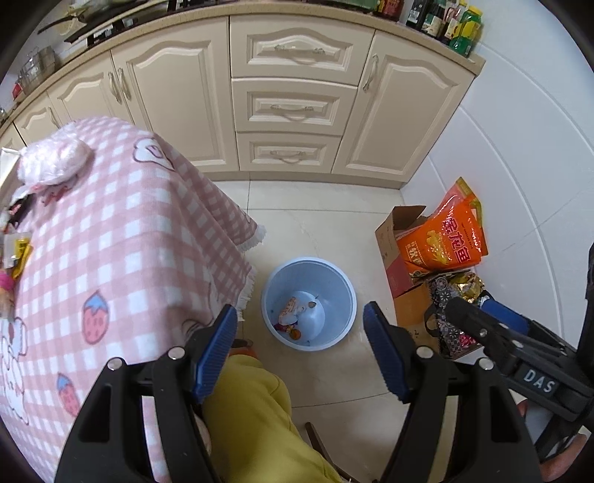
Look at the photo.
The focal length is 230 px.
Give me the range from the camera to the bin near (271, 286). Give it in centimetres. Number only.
60.0
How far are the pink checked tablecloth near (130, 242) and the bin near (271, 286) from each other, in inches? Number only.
19.6
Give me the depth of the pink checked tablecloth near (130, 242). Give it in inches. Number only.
4.5
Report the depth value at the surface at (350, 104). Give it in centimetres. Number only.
65.5
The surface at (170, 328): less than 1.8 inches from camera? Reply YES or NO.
NO.
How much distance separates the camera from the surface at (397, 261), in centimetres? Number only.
77.4
